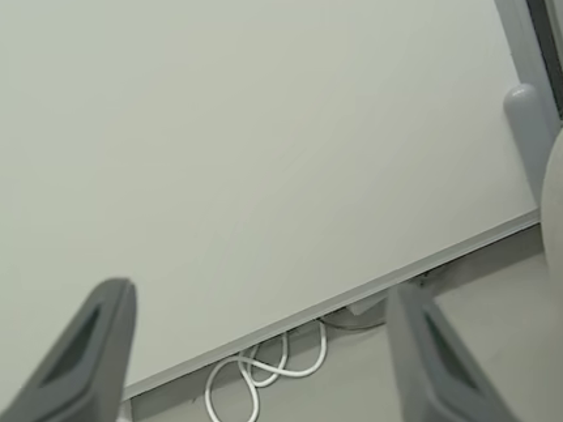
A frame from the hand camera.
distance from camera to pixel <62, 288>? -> about 31.7 inches
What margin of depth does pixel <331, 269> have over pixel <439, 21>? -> about 5.1 inches
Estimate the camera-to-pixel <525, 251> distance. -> about 33.8 inches
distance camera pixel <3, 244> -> about 30.4 inches
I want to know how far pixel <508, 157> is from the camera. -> about 30.1 inches
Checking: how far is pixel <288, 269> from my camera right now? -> about 32.0 inches
